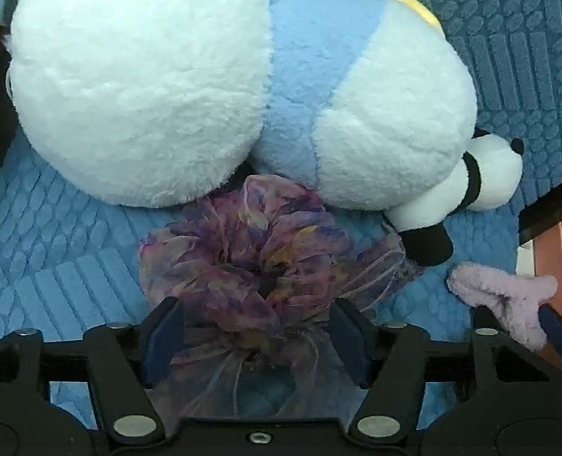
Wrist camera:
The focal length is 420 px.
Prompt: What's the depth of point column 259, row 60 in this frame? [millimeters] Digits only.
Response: 153

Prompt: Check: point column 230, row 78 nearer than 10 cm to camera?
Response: no

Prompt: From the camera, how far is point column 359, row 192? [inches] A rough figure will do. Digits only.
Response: 8

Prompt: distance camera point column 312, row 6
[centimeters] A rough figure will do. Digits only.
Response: 16

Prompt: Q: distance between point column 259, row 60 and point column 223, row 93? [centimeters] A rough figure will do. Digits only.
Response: 2

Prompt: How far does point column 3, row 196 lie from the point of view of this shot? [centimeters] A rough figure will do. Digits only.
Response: 18

